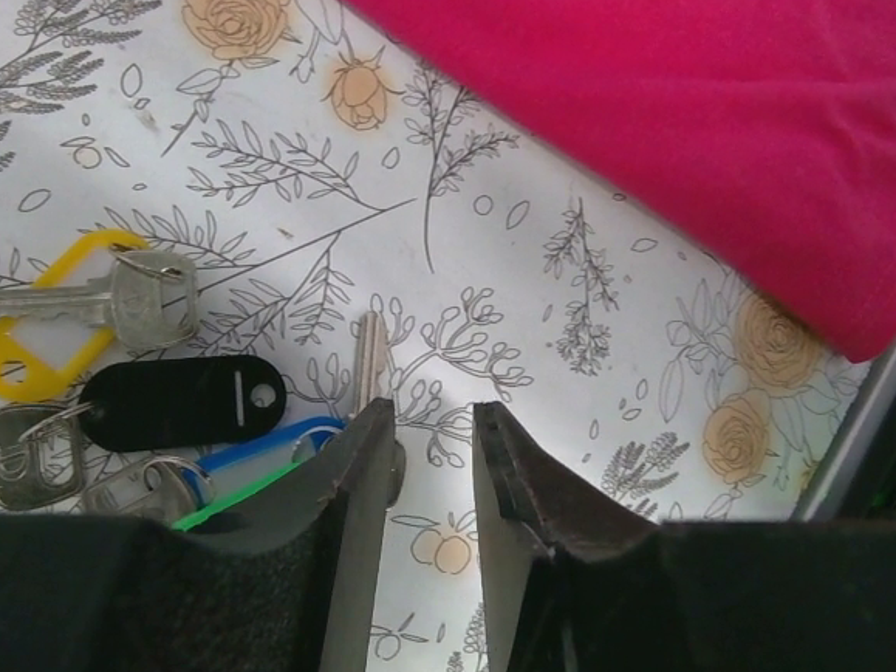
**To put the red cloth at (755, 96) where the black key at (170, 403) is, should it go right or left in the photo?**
left

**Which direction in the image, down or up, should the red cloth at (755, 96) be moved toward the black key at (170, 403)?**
down

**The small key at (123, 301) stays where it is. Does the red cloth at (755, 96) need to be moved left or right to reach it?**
left

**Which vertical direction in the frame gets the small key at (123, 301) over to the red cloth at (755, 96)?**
up

